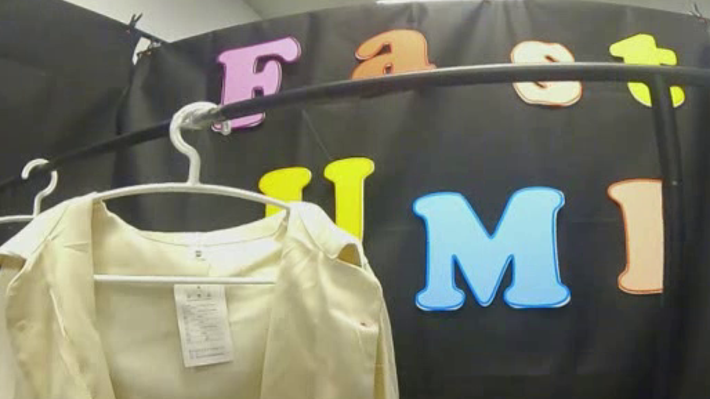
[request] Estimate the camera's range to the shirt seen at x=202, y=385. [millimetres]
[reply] approx. 385 mm
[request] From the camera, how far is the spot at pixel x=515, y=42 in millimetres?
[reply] approx. 1089 mm
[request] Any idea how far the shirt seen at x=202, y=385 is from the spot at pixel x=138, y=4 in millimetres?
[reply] approx. 2544 mm
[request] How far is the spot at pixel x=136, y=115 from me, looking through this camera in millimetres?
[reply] approx. 1313 mm
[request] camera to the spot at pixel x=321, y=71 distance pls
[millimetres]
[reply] approx. 1200 mm
